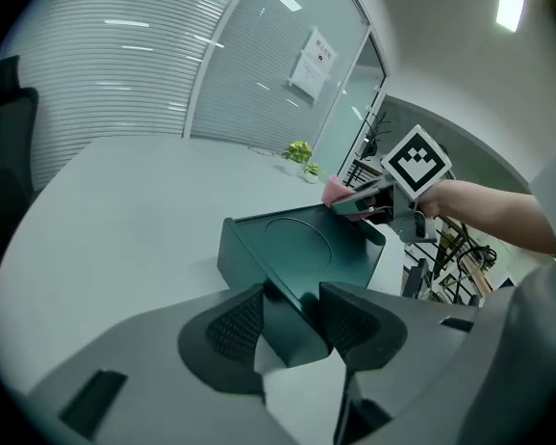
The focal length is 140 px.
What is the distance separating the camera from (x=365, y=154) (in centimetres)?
152.0

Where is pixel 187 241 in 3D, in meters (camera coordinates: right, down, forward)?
(-0.125, 0.027, 0.184)

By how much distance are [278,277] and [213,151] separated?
1.935ft

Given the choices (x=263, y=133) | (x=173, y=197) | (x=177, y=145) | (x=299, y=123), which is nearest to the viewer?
(x=173, y=197)

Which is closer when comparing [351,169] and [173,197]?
[173,197]

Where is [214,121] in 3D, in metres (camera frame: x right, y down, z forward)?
(-0.343, -0.518, 0.630)

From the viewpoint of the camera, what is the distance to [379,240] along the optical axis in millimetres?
183

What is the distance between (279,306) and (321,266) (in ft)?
0.165

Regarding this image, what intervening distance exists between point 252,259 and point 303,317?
5.9 cm

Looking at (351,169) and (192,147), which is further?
(351,169)

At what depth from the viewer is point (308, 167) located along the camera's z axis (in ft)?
1.925

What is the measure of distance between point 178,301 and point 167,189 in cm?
22.8

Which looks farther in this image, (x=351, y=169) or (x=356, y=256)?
(x=351, y=169)

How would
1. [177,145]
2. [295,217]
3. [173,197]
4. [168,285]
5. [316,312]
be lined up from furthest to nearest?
[177,145] → [173,197] → [295,217] → [168,285] → [316,312]

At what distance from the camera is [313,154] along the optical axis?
126.0 centimetres

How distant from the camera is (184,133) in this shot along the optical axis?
0.569 metres

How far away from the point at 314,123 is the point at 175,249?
1.266m

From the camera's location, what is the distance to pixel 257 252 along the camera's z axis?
0.381ft

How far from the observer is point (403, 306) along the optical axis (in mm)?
45

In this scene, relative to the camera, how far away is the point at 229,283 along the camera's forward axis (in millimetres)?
154

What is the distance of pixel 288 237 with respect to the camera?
0.510 ft

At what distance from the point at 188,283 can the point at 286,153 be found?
1.880 ft

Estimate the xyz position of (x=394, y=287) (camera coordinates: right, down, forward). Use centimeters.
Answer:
(23.2, 13.6, 22.9)
